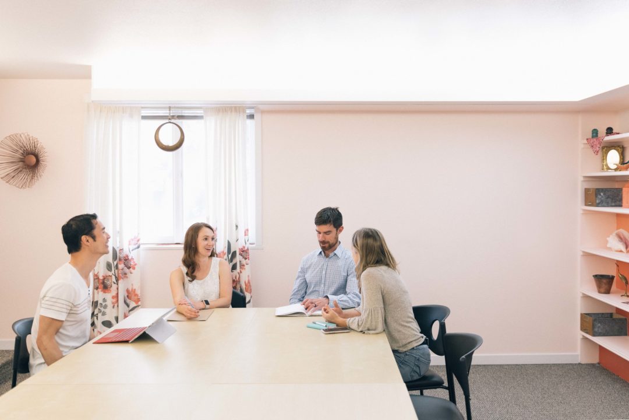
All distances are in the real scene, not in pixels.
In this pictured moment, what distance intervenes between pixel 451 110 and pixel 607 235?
1925 mm

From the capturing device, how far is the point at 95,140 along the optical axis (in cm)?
452

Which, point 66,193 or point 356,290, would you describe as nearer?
point 356,290

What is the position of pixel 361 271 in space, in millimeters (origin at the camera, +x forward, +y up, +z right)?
(2879, -370, 286)

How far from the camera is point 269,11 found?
9.75 ft

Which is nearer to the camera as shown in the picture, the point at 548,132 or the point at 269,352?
the point at 269,352

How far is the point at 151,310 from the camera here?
3.48 m

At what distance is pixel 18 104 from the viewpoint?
4.65 metres

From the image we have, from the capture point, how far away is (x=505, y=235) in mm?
4676

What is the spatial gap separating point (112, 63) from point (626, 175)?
15.4 ft

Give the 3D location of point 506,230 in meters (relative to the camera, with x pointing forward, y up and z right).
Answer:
(4.68, -0.20, 1.88)

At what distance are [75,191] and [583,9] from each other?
14.7 feet

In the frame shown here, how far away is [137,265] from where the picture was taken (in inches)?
180

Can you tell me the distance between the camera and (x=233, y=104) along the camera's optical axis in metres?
4.47

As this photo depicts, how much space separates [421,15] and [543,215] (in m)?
2.58

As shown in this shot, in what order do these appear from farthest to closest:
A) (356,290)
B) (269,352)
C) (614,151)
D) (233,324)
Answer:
(614,151)
(356,290)
(233,324)
(269,352)

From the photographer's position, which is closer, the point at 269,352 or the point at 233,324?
the point at 269,352

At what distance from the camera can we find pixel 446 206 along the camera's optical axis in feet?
15.4

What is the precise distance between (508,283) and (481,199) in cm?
86

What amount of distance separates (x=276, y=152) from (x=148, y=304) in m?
1.93

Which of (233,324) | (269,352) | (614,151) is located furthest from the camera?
(614,151)

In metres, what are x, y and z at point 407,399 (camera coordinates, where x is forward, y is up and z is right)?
(1.87, -0.74, 0.36)

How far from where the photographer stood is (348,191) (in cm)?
467
